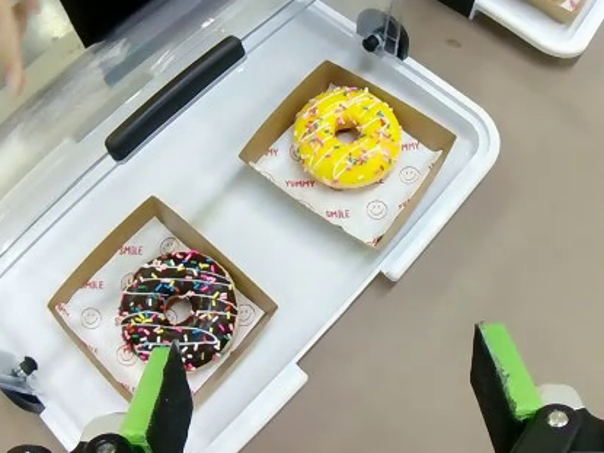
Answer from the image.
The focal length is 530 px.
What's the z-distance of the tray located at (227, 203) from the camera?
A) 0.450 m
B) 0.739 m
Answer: A) 0.450 m
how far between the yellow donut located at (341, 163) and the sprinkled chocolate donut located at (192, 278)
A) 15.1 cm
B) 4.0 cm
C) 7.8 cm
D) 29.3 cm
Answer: A) 15.1 cm
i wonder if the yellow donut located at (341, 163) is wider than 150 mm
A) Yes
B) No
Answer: B) No
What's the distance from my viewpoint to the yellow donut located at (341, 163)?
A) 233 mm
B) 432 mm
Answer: B) 432 mm
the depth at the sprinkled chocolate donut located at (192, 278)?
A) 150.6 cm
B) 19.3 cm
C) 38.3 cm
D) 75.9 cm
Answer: C) 38.3 cm
